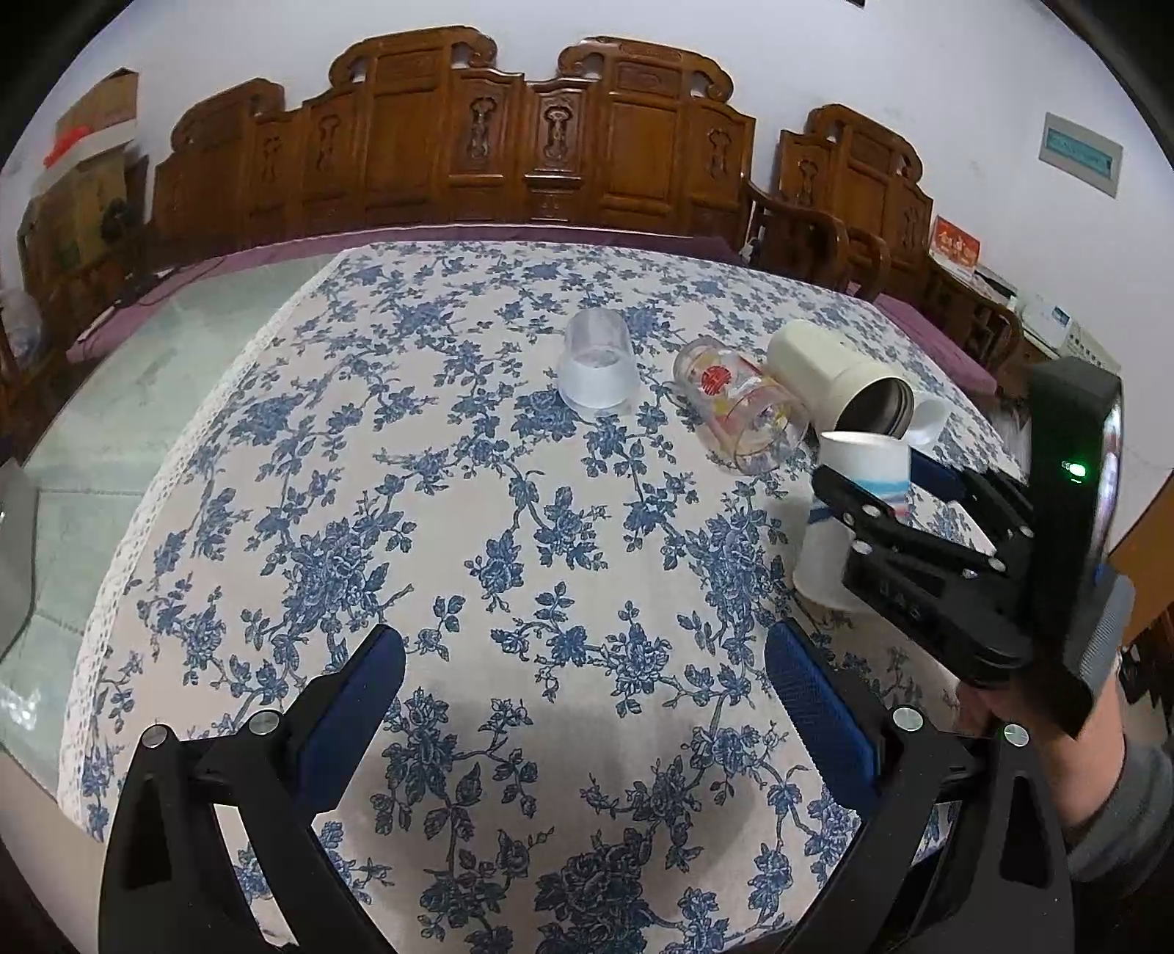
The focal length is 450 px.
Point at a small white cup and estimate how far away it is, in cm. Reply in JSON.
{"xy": [874, 461], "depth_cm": 19.1}
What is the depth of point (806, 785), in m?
0.168
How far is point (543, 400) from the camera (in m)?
0.341
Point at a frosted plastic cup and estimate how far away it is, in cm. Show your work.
Location: (596, 365)
Edge pixels: (559, 366), (634, 357)
Apparent span = √((634 - 559)² + (366 - 357)²) = 76 px
Real span ≈ 5.6 cm
Depth = focal length × real span / apparent span = 450 × 5.6 / 76 = 33.2 cm
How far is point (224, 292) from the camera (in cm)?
48.0
